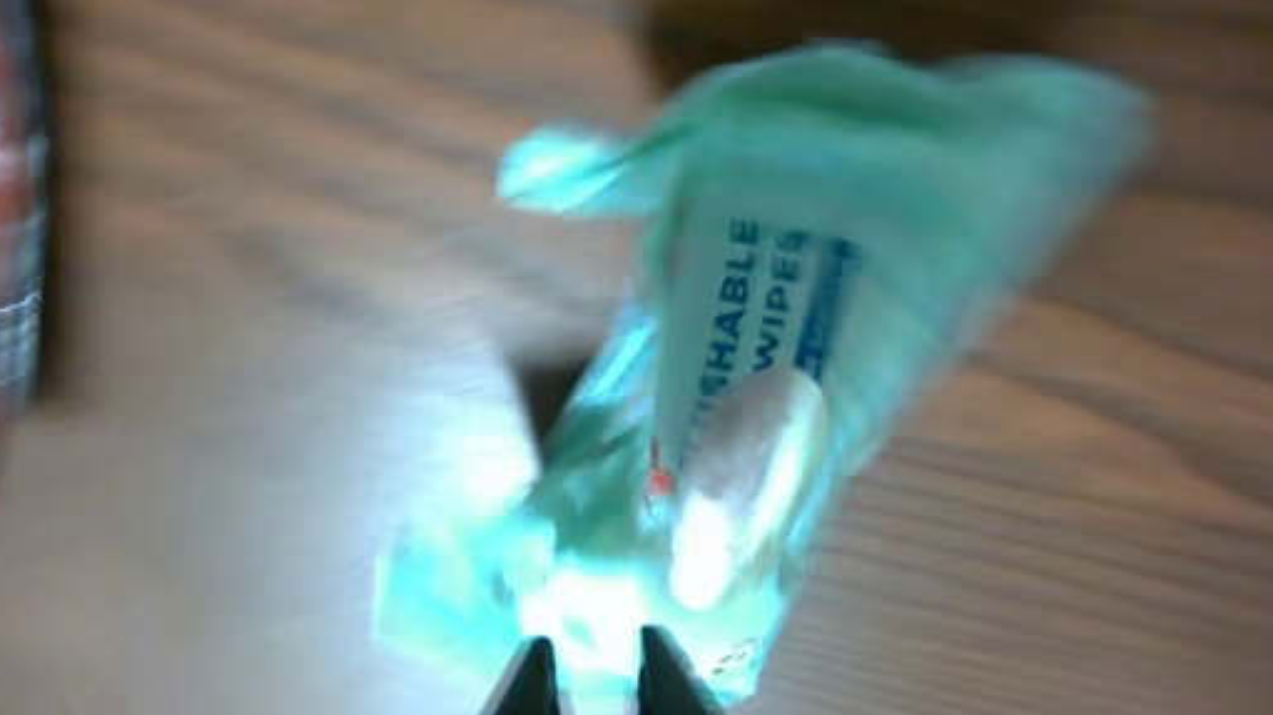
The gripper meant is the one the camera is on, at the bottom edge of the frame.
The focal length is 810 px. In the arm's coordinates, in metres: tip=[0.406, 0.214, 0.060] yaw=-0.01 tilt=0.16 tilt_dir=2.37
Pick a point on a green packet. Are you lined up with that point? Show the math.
Green packet: pixel (863, 190)
Spot straight below the gripper: (600, 565)
Offset right in the picture: about 0.032 m
Offset up in the picture: about 0.057 m
Picture right, in the arm's axes = (cos(yaw), sin(yaw)) = (cos(-0.01), sin(-0.01)) = (1.000, -0.010)
Picture up, in the arm's axes = (-sin(yaw), cos(yaw)) = (0.010, 1.000)
Move = offset right * picture right + offset up * picture up = 0.032 * (1.000, -0.010) + 0.057 * (0.010, 1.000) = (0.033, 0.057) m
Goal = tip + move = (0.406, 0.214) + (0.033, 0.057) = (0.439, 0.271) m
Distance to move = sqrt(0.033^2 + 0.057^2) = 0.066 m
Lined up (within 0.02 m)? 0.066 >= 0.02, so no
